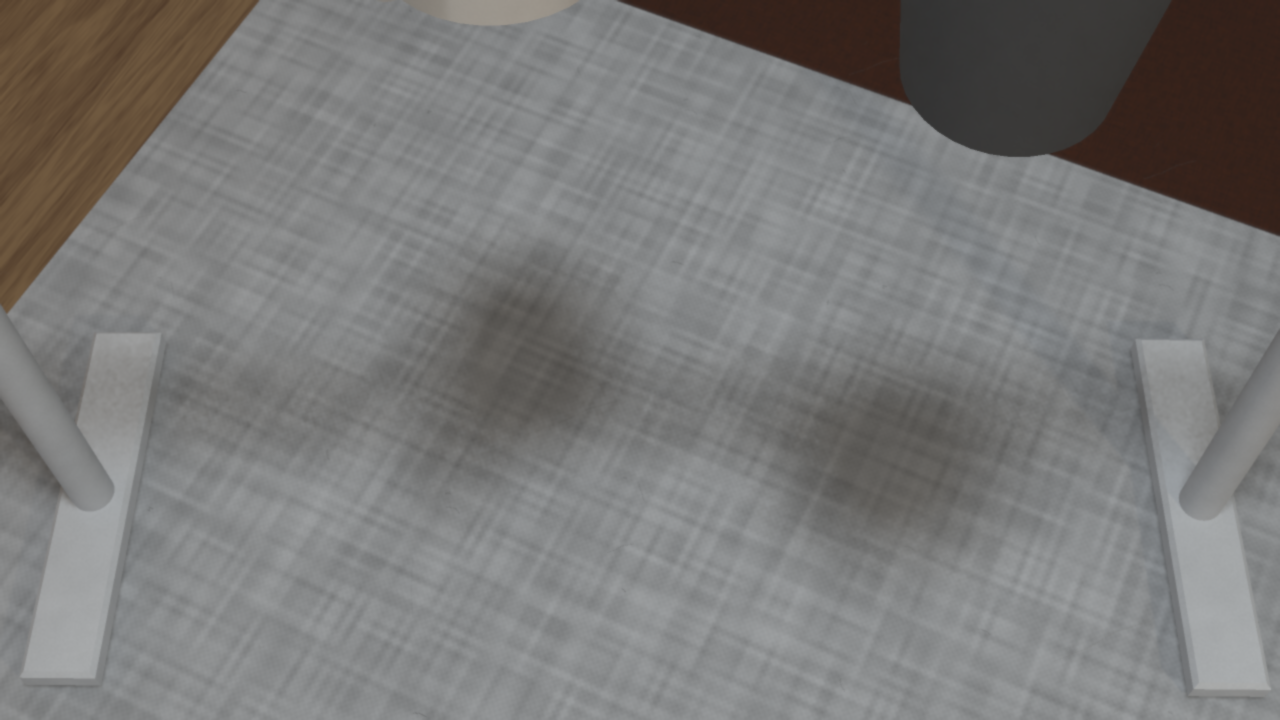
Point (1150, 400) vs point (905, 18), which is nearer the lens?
Point (905, 18) is closer to the camera.
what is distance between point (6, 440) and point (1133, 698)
Around 48.3 centimeters, point to point.
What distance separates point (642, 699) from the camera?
About 64.9 centimeters from the camera.
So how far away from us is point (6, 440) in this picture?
71.2 centimeters or so.
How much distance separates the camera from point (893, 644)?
Around 66.0 centimeters.
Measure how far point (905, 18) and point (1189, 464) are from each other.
Straight line: 35.2 centimeters.
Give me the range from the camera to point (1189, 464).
Close to 68.7 centimeters.
